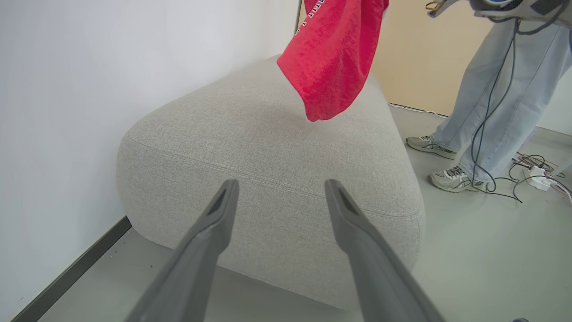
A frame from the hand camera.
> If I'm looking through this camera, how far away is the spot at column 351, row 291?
34.3 cm.
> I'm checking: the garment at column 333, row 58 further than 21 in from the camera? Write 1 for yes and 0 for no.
0
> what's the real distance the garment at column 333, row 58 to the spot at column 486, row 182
106.6 cm.
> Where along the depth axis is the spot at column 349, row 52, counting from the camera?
25.3 cm.
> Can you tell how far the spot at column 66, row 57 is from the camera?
32.1 cm.
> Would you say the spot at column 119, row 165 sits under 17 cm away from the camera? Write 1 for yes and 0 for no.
0
